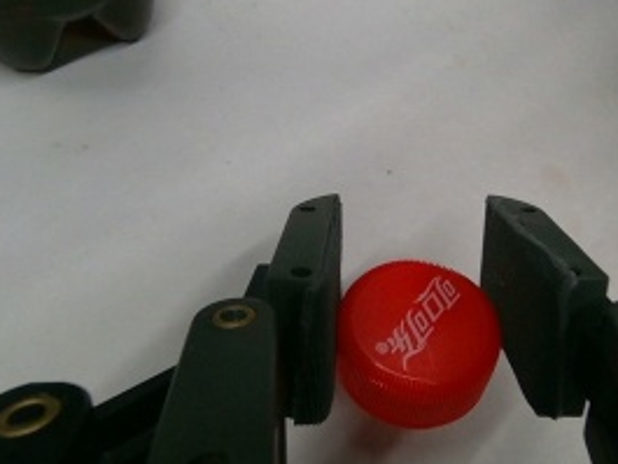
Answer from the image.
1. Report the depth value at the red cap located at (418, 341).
Around 3.3 in.
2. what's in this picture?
A dark two-jaw gripper has its jaws on either side of a red bottle cap on a white surface.
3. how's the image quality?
A bit soft and low-res, but usable.
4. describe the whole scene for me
A black gripper reaches in from the bottom of the frame, with a red plastic bottle cap with white lettering between its jaws. The surface underneath is pale and mostly empty, with a few faint specks. Part of a dark object shows in the top left corner.
